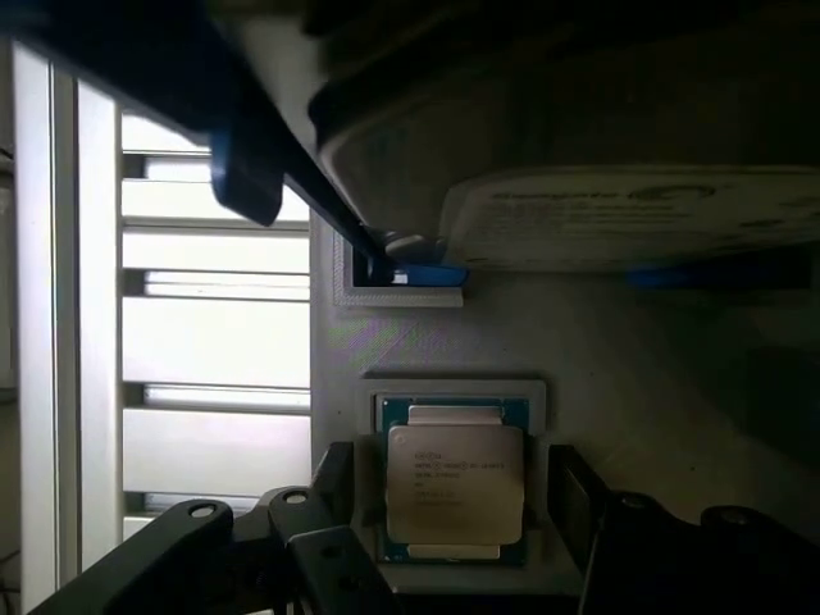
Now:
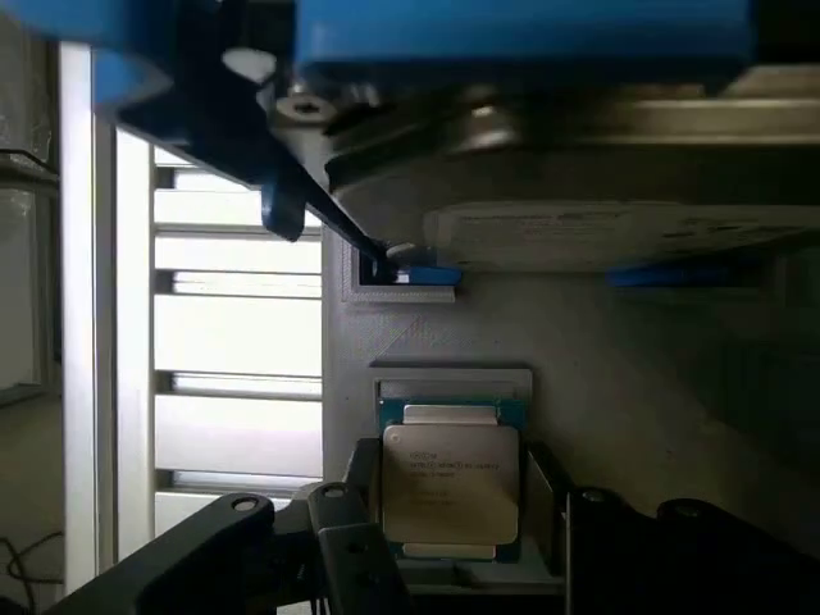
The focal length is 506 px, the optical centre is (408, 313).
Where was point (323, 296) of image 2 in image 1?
[312, 299]
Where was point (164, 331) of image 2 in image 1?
[134, 337]
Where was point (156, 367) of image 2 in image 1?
[125, 377]
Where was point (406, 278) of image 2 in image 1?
[404, 279]
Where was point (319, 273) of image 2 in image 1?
[307, 273]
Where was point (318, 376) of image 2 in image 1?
[306, 387]
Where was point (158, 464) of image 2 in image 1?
[127, 485]
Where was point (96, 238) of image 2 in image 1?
[56, 233]
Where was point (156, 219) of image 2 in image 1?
[125, 212]
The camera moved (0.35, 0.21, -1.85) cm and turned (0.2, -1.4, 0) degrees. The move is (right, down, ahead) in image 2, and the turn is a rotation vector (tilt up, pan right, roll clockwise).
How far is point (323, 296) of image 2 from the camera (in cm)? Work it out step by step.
In image 1: (312, 299)
Lens distortion: small
With the camera's turn undone = (312, 299) rotated by (-0.2, 1.4, 0) degrees = (325, 301)
Parallax in y = 301 − 296 = 5 px, too small to triangulate
Depth ≈ 18.5 cm
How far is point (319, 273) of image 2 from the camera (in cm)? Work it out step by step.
In image 1: (307, 273)
Lens distortion: small
With the camera's turn undone = (307, 273) rotated by (-0.2, 1.4, 0) degrees = (320, 275)
Parallax in y = 275 − 273 = 2 px, too small to triangulate
Depth ≈ 19.0 cm
